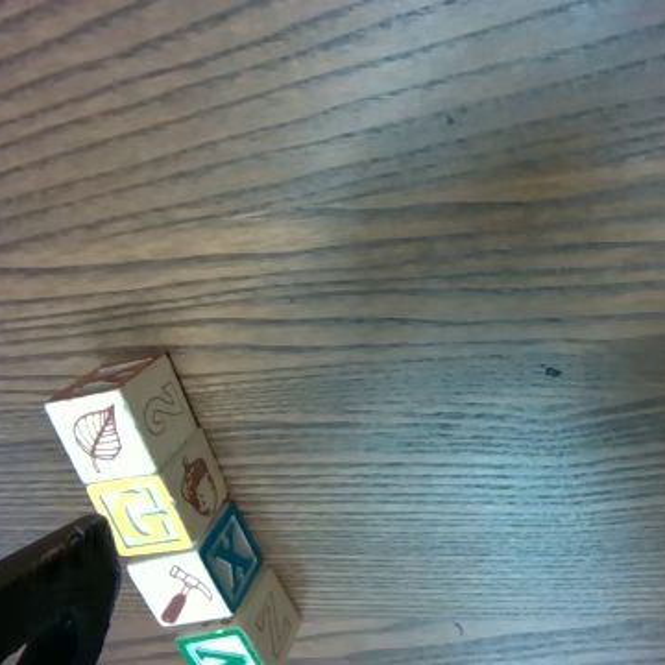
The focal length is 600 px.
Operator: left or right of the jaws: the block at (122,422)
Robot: left
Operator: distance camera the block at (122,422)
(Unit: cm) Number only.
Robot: 18.4
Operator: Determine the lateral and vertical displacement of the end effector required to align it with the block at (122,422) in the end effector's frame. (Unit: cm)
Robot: 8.7 to the left, then 3.1 down
